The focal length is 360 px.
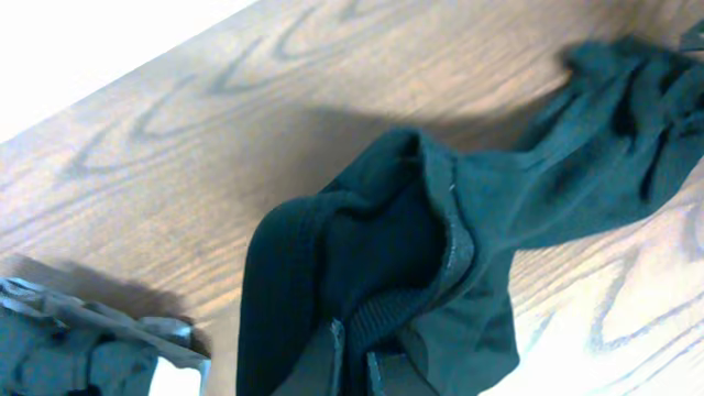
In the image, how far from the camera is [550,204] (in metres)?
0.347

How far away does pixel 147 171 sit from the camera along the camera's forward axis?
0.426 meters

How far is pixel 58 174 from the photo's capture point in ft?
1.422

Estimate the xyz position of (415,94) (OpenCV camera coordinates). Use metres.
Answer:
(0.073, -0.126, 0.432)

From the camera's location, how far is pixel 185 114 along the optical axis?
445 millimetres

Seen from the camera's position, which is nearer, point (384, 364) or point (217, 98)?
point (384, 364)

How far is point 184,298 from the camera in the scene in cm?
37.8

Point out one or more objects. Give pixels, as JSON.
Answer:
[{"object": "cloth", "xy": [384, 320]}]

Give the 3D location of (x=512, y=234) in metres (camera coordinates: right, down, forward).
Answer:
(0.151, 0.035, 0.342)

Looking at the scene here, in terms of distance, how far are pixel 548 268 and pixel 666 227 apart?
5.19 inches

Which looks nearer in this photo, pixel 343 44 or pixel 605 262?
pixel 605 262

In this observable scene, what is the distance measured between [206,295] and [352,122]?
0.252 m

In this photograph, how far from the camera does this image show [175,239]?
15.68 inches

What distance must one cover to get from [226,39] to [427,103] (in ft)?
0.927

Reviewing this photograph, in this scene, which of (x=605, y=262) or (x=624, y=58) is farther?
(x=624, y=58)

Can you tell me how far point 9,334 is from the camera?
0.281 meters

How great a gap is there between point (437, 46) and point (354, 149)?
0.174 metres

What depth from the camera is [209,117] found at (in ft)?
1.451
